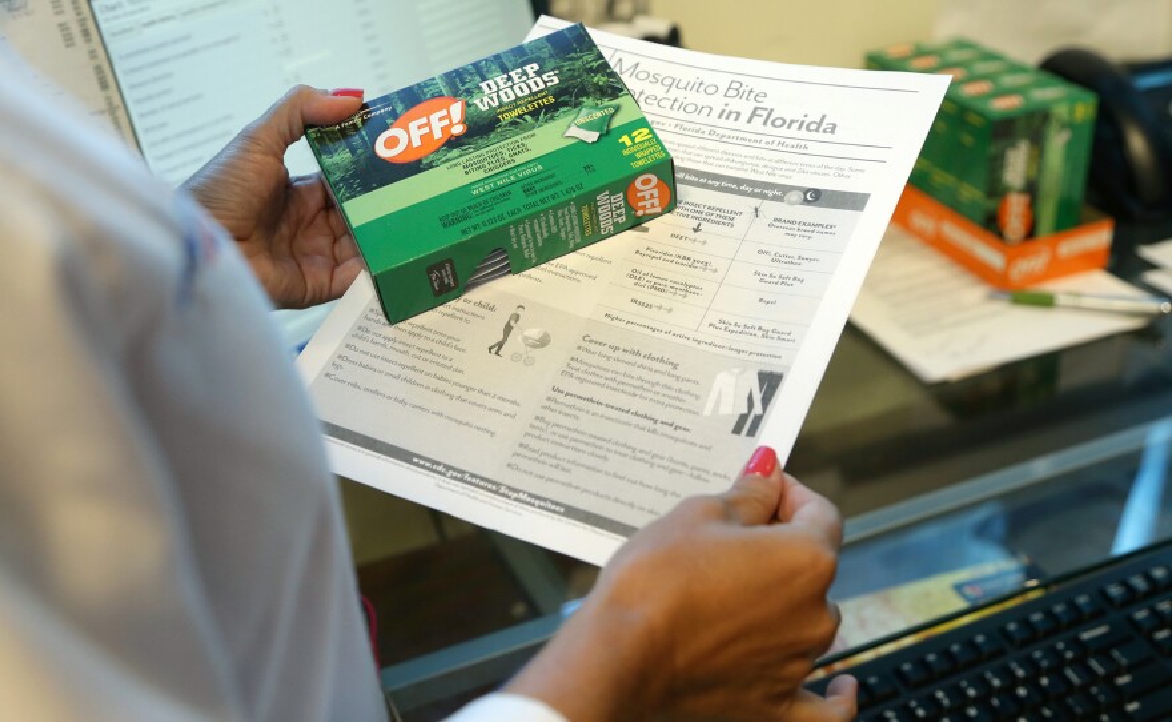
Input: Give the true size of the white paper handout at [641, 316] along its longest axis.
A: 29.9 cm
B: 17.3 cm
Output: A
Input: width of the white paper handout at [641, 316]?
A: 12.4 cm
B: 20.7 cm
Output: B
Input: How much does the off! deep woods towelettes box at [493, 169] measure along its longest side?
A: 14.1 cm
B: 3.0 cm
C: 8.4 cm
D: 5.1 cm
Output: A
